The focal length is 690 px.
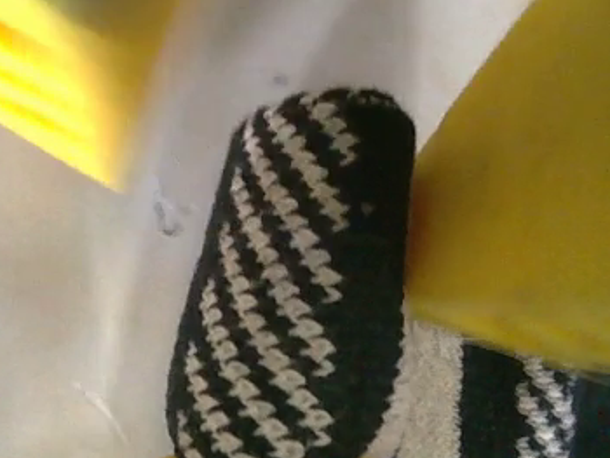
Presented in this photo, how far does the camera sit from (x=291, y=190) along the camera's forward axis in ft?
0.261

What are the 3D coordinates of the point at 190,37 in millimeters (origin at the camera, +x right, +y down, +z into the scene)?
(-19, -32, 113)

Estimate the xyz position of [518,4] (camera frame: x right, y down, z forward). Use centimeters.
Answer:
(4.6, -4.9, 15.4)

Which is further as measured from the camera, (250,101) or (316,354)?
(250,101)

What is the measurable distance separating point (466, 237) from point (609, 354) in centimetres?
1.8

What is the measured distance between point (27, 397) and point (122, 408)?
0.014m

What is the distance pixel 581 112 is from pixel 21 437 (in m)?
0.082

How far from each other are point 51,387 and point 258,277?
0.040 meters

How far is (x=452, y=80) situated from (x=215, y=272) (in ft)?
0.262

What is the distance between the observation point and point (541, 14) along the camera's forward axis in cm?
7.9

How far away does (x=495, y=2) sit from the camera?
0.151 m

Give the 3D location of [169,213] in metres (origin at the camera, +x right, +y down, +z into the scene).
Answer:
(-0.022, -0.003, 0.108)

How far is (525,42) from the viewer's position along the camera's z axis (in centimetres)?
8.0

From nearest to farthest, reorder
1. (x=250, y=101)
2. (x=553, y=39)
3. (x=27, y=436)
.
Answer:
(x=553, y=39) → (x=27, y=436) → (x=250, y=101)

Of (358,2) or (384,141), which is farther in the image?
(358,2)

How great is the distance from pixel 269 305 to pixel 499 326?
0.025 meters

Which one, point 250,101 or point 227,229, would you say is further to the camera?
point 250,101

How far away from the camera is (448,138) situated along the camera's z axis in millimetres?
90

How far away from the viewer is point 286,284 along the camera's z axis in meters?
0.078

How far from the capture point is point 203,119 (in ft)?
0.370

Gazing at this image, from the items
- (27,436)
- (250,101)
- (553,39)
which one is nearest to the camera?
(553,39)

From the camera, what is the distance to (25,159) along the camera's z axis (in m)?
0.098

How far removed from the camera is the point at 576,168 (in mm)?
60
